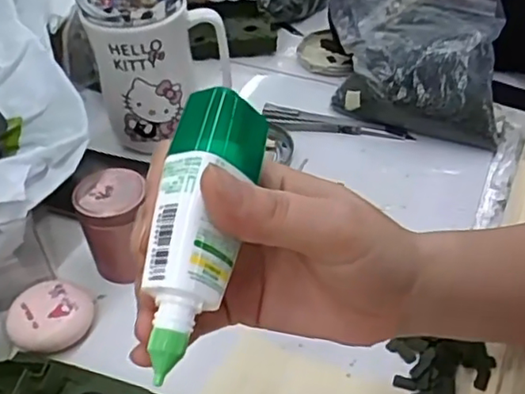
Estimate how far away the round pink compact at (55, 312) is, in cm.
37.9
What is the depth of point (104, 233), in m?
0.385
